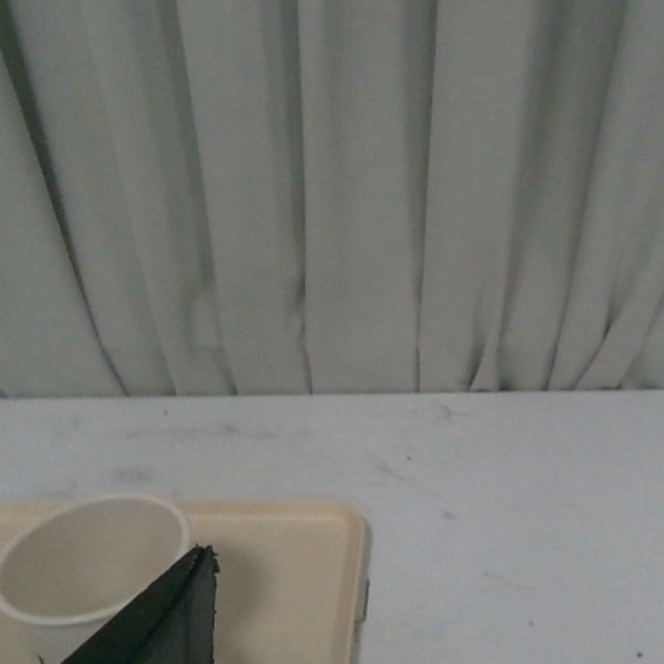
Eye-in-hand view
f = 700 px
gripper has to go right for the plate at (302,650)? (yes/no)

no

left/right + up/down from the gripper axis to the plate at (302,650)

Left by 7.4 cm, then down by 26.0 cm.

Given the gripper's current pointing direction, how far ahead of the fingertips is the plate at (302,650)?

Approx. 19.7 cm.

